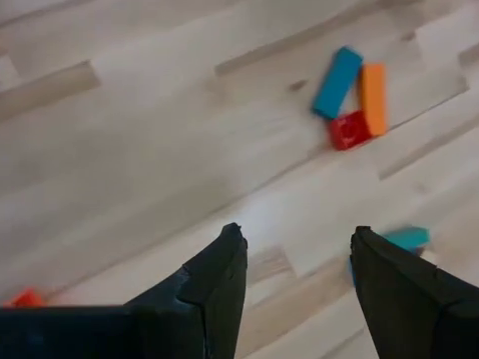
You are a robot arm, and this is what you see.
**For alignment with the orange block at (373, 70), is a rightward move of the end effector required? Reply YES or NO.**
YES

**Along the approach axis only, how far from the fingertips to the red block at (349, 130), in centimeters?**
21.8 centimeters in the pointing direction.

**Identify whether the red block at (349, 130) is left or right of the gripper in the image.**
Looks like right.

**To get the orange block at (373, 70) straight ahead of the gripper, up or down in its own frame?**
Move the gripper up.

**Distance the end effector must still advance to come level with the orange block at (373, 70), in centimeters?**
Looks like 25.2 centimeters.

